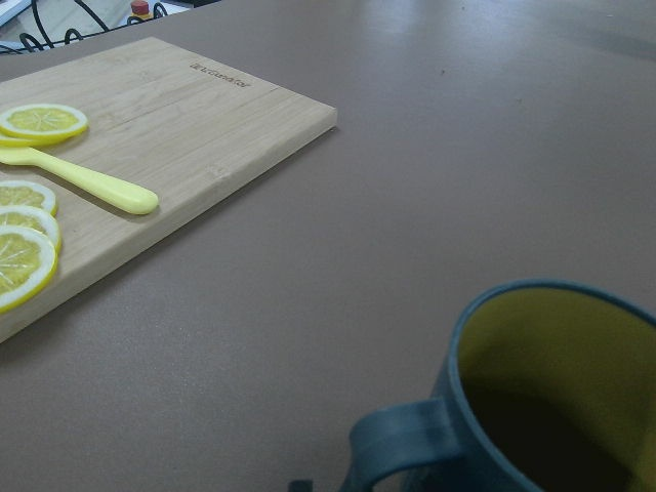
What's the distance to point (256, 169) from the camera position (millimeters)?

About 352 mm.

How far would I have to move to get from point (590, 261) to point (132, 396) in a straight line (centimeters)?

About 29.2 cm.

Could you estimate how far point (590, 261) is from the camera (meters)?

About 0.321 m.

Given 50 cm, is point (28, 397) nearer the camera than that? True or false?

True.

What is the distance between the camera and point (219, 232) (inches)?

About 12.2 in.

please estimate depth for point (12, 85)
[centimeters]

About 39.7 cm.

